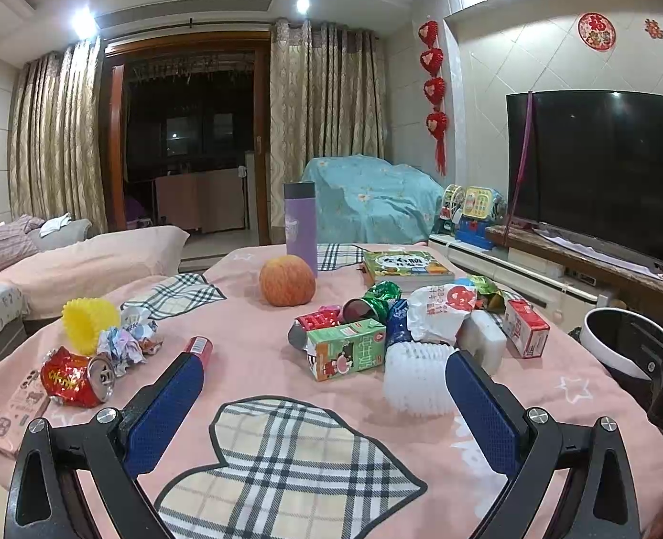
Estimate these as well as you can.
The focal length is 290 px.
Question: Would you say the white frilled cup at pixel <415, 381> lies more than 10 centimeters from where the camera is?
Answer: Yep.

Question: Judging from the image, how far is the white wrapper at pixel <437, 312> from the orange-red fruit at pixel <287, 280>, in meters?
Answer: Estimated: 0.246 meters.

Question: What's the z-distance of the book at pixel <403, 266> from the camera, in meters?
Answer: It's roughly 0.591 meters from the lens.

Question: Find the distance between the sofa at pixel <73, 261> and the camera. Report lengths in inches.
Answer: Somewhere near 45.8 inches.

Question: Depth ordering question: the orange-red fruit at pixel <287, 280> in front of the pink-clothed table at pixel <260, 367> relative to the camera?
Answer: Nope.

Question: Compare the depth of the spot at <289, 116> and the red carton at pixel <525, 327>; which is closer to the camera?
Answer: The red carton at pixel <525, 327> is closer.

